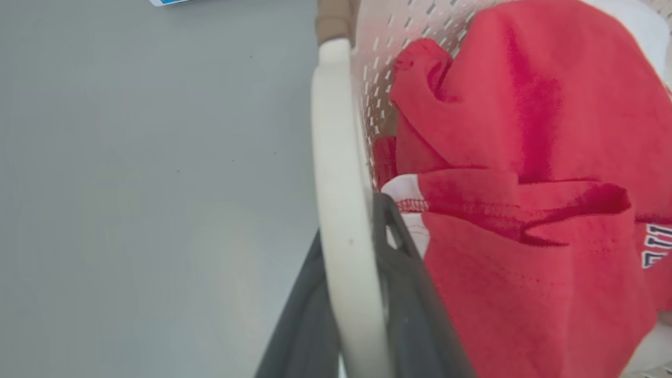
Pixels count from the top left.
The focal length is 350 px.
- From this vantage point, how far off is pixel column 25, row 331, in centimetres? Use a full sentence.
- Along the camera's viewing axis, pixel column 25, row 331 is 40.6 cm out.
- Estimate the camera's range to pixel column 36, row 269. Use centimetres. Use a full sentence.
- The estimated depth of pixel column 36, row 269 from the camera is 41.2 cm.
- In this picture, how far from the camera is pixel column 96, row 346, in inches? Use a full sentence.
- Measured from the camera, pixel column 96, row 346 is 15.9 in away.
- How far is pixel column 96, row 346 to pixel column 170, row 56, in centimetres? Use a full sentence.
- Measured in 3D, the distance from pixel column 96, row 346 to pixel column 170, row 56 is 33.5 cm.
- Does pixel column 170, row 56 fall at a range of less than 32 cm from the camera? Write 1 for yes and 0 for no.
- 0
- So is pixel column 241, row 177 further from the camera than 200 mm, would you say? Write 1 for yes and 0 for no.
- 1
